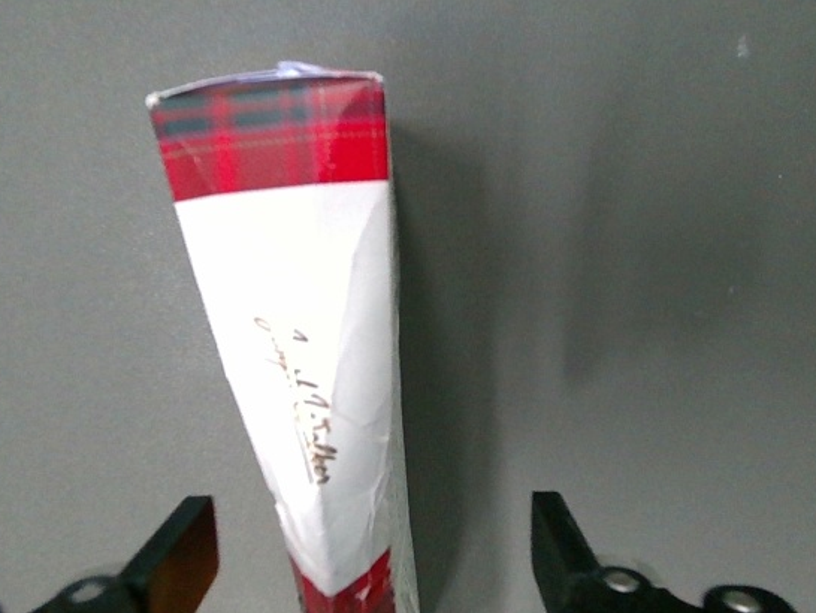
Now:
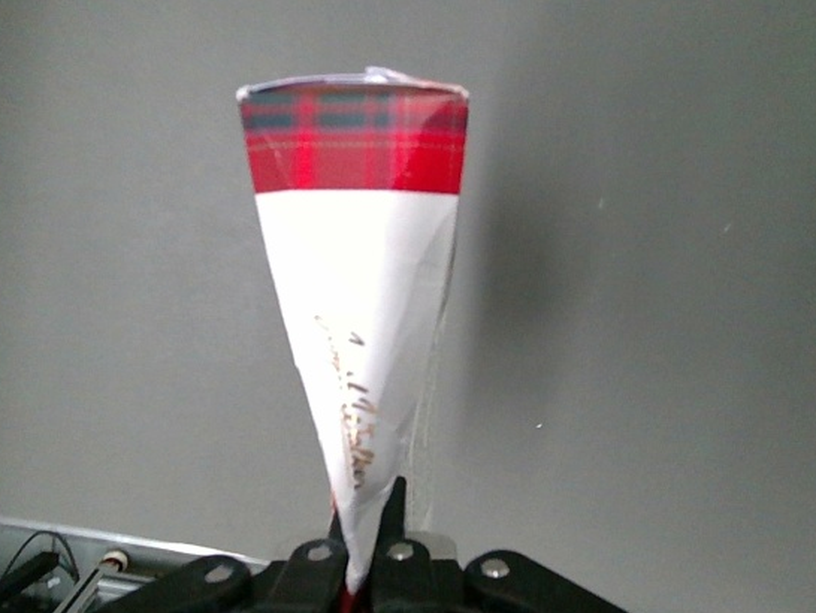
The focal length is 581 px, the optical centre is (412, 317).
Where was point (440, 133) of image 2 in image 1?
moved
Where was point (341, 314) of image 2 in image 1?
moved
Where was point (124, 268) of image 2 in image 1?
out of view
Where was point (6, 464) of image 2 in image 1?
out of view
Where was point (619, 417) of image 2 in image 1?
[808, 541]
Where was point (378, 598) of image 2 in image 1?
on the gripper
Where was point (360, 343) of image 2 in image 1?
moved
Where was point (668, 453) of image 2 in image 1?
out of view
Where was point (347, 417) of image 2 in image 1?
moved
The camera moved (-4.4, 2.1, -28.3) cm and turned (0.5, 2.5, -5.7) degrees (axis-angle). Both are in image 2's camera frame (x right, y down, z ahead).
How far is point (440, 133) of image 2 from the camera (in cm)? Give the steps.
In image 1: it moved, so can't triangulate
Depth by eye ≈ 12.4 cm
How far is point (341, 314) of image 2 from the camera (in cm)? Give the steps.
In image 1: it moved, so can't triangulate
Depth by eye ≈ 12.5 cm
